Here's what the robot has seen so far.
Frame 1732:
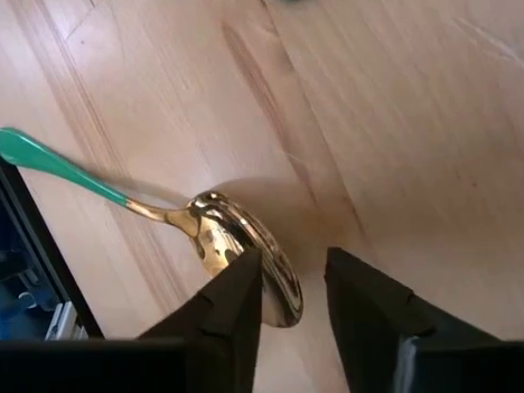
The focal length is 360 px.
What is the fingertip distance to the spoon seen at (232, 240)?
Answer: 26 mm
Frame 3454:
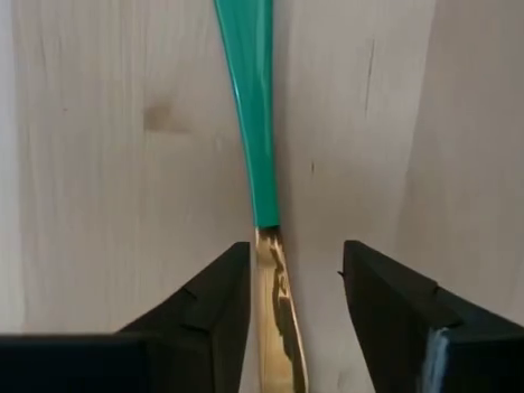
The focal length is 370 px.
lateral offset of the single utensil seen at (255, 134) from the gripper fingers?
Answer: Left: 13 mm
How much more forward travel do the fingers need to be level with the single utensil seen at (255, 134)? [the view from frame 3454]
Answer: 28 mm
